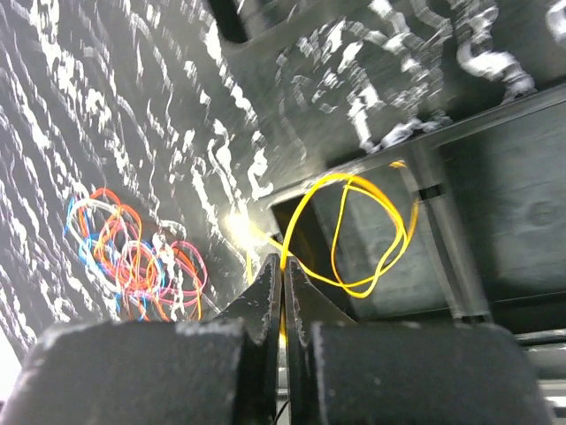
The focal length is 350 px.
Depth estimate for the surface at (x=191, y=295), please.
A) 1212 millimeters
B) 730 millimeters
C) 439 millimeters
C)
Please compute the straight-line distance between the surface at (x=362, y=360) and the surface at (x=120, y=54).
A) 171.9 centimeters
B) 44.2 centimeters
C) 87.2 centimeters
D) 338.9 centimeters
B)
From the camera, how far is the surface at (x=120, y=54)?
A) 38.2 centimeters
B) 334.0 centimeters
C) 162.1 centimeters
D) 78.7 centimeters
A)
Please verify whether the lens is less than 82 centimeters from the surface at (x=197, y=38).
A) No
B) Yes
B)
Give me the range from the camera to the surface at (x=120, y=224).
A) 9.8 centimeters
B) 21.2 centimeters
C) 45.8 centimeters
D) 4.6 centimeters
C)
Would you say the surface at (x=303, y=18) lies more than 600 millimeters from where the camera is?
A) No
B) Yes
A)
